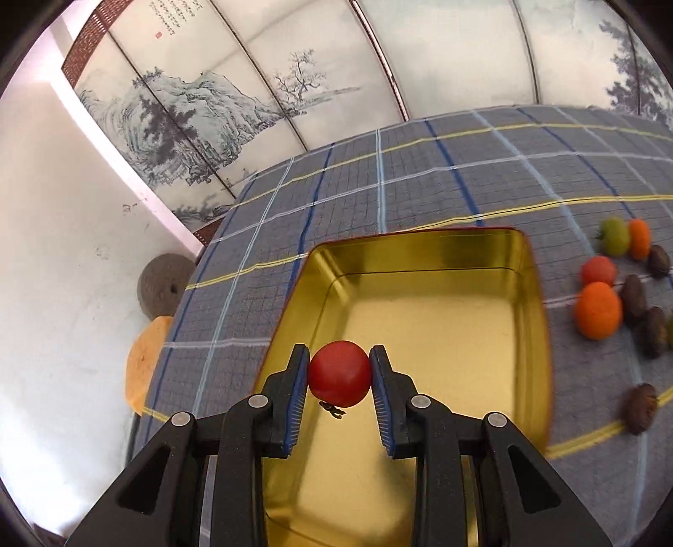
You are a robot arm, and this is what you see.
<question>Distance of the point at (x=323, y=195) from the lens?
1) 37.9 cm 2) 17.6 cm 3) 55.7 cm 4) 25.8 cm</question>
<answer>1</answer>
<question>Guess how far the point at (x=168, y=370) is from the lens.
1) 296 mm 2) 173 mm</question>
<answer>1</answer>
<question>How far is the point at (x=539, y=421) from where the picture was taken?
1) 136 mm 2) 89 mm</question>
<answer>2</answer>
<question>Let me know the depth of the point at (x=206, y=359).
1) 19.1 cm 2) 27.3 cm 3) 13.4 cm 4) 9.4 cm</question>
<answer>2</answer>
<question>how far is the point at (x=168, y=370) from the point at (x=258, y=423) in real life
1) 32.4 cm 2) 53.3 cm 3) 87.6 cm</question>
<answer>1</answer>
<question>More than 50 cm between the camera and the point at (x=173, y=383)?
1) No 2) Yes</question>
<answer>1</answer>
